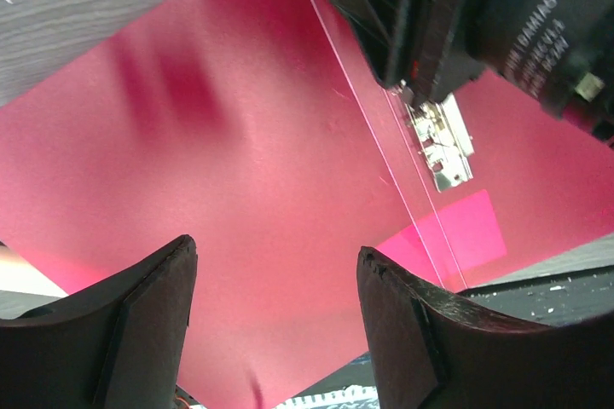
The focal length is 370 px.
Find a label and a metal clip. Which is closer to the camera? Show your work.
Label: at (539, 47), depth: about 10.8 cm
Metal clip: at (439, 125), depth: about 26.0 cm
Depths: 10.8 < 26.0
Closer: label
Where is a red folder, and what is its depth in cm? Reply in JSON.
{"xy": [195, 134], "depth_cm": 25.7}
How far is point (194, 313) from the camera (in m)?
0.338
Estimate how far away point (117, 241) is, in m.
0.296
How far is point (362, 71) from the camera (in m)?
0.241
